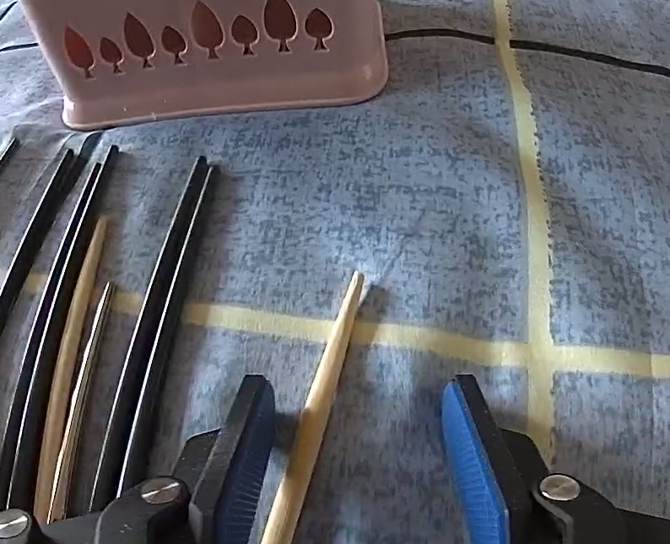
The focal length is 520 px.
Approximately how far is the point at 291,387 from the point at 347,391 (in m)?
0.014

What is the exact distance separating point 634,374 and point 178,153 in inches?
6.63

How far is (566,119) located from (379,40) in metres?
0.080

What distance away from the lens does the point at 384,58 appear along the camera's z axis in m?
0.201

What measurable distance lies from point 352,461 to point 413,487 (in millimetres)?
16

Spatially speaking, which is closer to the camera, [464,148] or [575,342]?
[575,342]

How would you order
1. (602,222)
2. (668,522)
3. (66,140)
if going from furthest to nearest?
(66,140), (602,222), (668,522)

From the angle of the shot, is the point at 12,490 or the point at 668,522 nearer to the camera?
the point at 668,522

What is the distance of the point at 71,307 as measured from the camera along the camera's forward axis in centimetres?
14.7

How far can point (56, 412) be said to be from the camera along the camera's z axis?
0.129m

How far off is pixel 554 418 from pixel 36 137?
0.226m

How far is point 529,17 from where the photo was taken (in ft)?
0.743

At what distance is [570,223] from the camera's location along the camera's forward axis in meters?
0.150

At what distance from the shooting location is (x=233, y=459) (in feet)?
0.290

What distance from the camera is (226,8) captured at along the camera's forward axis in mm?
167

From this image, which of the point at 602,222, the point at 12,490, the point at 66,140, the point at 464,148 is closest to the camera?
the point at 12,490

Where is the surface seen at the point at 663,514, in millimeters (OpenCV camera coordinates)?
(82, 62, 101)

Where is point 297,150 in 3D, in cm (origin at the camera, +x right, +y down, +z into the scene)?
(-1.3, -4.3, 17.9)

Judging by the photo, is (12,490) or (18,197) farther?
(18,197)

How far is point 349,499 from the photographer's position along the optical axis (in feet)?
0.371

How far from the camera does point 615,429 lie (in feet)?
0.376

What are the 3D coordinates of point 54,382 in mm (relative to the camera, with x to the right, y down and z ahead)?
(-82, 32, 134)

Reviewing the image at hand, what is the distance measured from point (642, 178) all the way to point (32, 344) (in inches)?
8.33
